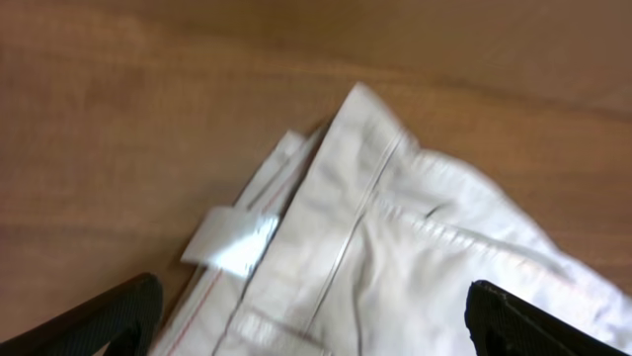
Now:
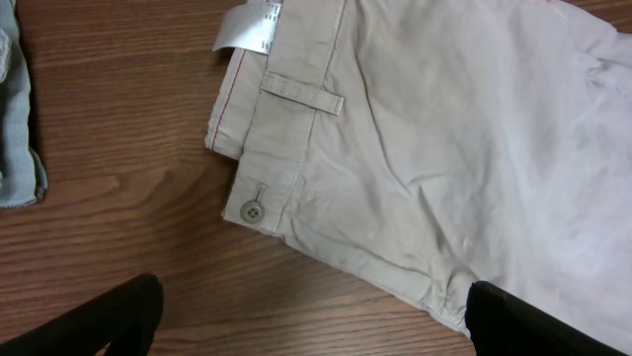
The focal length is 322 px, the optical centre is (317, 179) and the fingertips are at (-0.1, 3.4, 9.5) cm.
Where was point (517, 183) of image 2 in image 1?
out of view
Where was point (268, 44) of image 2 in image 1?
[252, 265]
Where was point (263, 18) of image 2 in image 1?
[253, 232]
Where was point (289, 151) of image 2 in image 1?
out of view
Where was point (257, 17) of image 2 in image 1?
[246, 230]
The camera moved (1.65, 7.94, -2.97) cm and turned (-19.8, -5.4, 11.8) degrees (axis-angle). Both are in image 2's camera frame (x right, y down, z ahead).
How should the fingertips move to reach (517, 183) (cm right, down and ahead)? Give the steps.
Same point in image 1: out of view, so can't triangulate
Estimated depth ~ 26.3 cm
Right of the camera ~ 16.6 cm
Down from the camera ~ 0.4 cm
Offset = (right, down, depth) - fingertips = (16.6, 0.4, 26.3) - (-0.1, 3.4, 9.5) = (16.7, -3.0, 16.8) cm
Would closing now pinch that exact spot? no
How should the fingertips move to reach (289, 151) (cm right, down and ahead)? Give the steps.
Same point in image 1: out of view, so can't triangulate
Estimated depth ~ 24.5 cm
Right of the camera = (x - centre x) * depth / focal length = (289 - 317) * 24.5 / 322 = -2.1 cm
Down from the camera = (y - centre y) * depth / focal length = (151 - 179) * 24.5 / 322 = -2.1 cm
Offset = (right, down, depth) - fingertips = (-2.1, -2.1, 24.5) - (-0.1, 3.4, 9.5) = (-2.0, -5.5, 15.0) cm
Would closing now pinch that exact spot? no
